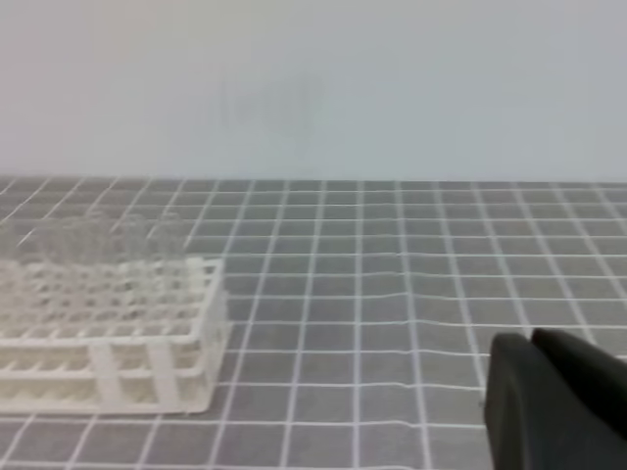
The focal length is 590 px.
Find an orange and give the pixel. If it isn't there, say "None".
None
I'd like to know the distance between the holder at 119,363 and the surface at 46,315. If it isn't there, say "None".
2.8 inches
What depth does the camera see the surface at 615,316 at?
20.1 inches
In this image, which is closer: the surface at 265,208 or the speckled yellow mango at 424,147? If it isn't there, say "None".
None
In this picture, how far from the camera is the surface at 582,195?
28.2 inches
